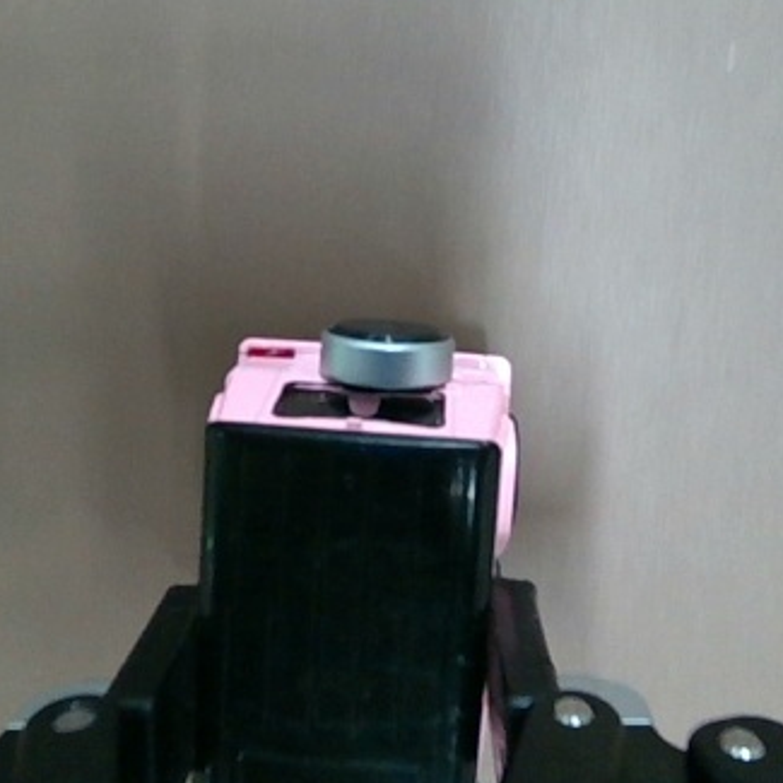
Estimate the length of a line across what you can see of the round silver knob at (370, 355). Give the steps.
Actual size ≈ 1.9 cm
Opposite edges: (321, 355), (451, 355)
Size in pixels = 451 − 321 = 130 px
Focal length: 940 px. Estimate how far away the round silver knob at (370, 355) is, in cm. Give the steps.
Depth = focal length × actual size ÷ size in pixels = 940 × 1.9 ÷ 130 = 13.7 cm
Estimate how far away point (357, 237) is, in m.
0.175
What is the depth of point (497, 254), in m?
0.175
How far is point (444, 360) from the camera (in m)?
0.140
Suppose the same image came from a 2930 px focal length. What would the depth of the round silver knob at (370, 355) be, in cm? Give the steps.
Depth = focal length × actual size ÷ size in pixels = 2930 × 1.9 ÷ 130 = 42.8 cm
